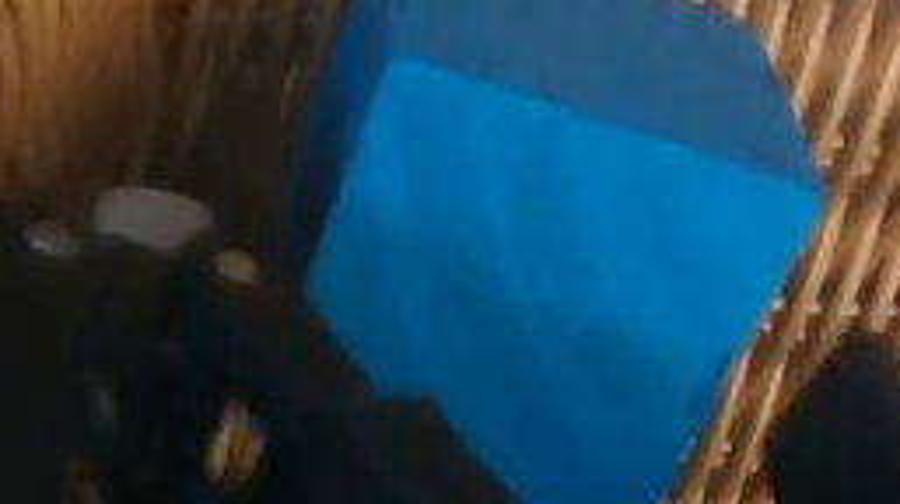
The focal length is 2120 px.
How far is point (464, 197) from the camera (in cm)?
22.5
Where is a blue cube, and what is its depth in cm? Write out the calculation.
Location: (551, 218)
Endpoints: (294, 155), (766, 312)
Size in the image = √((766 - 294)² + (312 - 155)²) = 497 px
True size ≈ 5.6 cm
Distance = focal length · true size / size in the image = 2120 · 5.6 / 497 = 23.9 cm
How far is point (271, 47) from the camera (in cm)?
27.2
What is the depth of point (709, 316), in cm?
23.3
